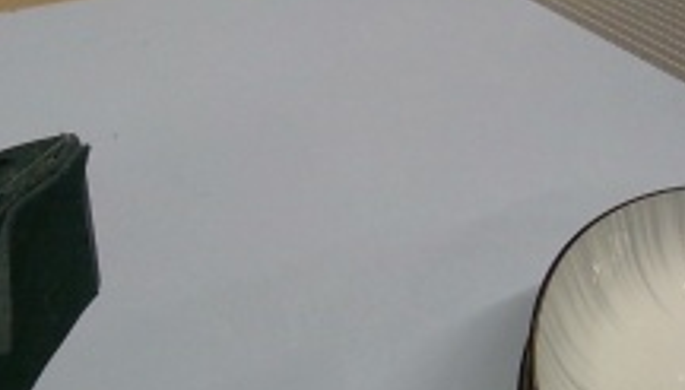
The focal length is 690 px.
**Question:** Find the distance between the spot at pixel (172, 49) and the camera.
**Answer:** The distance from the camera to the spot at pixel (172, 49) is 14.8 inches.

**Question:** Estimate how far from the lens the spot at pixel (417, 274) is.
**Answer:** The photo places the spot at pixel (417, 274) at a depth of 10.0 inches.

**Question:** Tell me if the spot at pixel (578, 45) is farther away than the spot at pixel (147, 385). Yes or no?
**Answer:** Yes.

